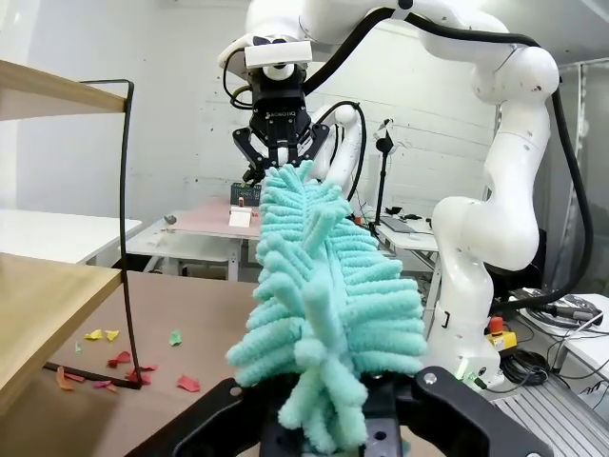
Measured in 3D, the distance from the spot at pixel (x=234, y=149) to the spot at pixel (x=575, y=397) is 125.2 inches.
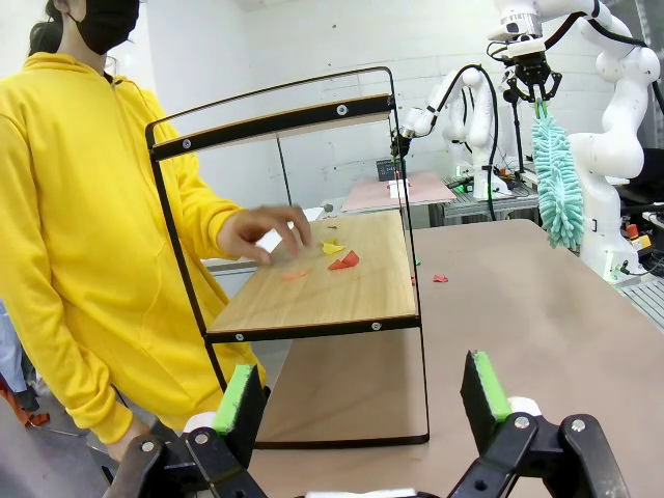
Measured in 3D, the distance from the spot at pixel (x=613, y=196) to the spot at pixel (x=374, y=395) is 32.1 inches.
